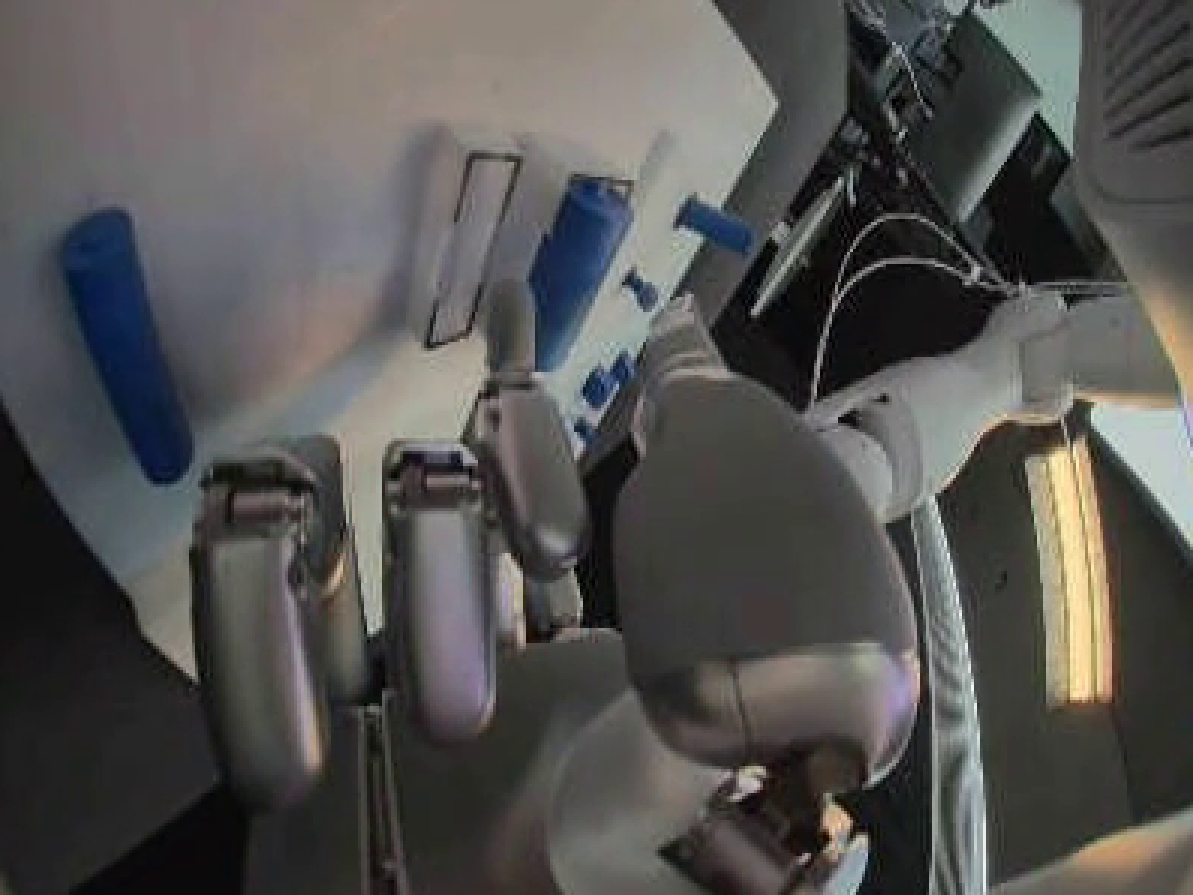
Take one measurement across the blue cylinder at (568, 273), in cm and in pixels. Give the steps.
Physical size ≈ 2.2 cm
Opposite edges: (537, 259), (596, 287)
Apparent size = √((596 - 537)² + (287 - 259)²) = 65 px
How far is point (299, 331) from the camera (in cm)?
9.3
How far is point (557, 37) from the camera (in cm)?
10.0
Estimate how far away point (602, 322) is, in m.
0.254
